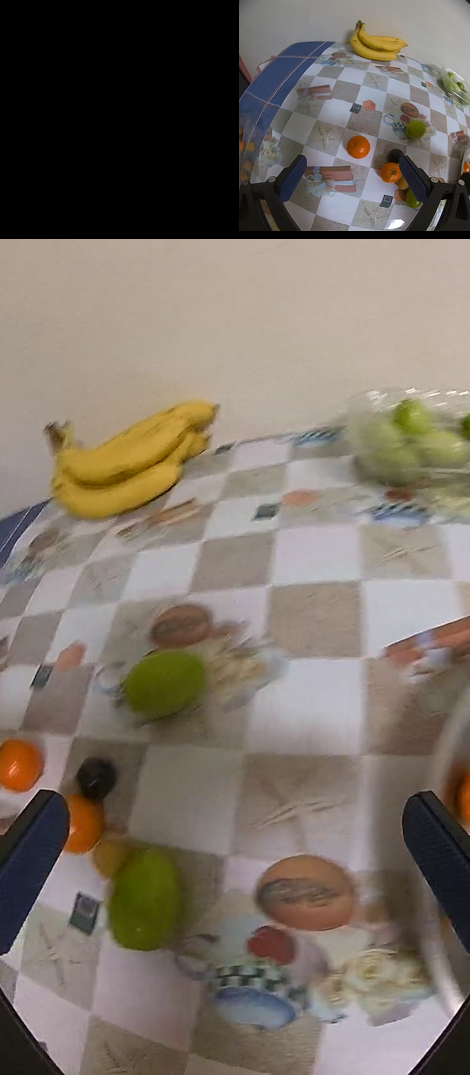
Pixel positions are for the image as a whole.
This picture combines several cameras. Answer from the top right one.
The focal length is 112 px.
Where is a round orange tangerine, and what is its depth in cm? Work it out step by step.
Pixel: (358, 147)
Endpoints: (350, 138), (366, 155)
Span in pixels = sqrt((366 - 350)^2 + (155 - 138)^2) = 23 px
Physical span: about 3.9 cm
Depth = focal length * physical span / span in pixels = 112 * 3.9 / 23 = 19.0 cm
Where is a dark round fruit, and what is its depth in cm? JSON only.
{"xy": [394, 155], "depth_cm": 17.9}
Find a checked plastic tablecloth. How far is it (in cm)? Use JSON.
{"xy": [368, 89], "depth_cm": 26.5}
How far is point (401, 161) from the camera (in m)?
0.101
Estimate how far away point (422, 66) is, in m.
0.340
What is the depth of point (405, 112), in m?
0.241
